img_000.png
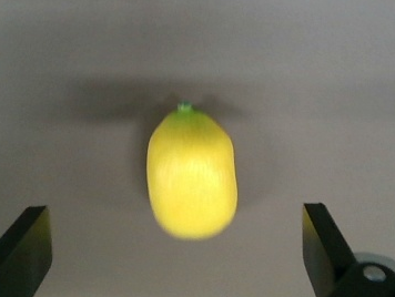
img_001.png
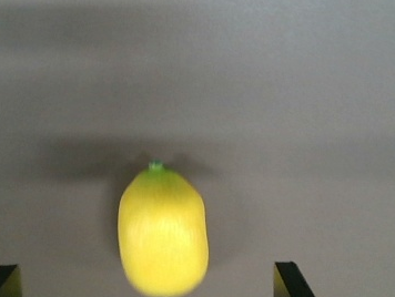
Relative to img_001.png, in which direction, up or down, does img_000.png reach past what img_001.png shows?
down
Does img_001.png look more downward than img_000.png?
no
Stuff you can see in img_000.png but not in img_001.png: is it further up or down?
down
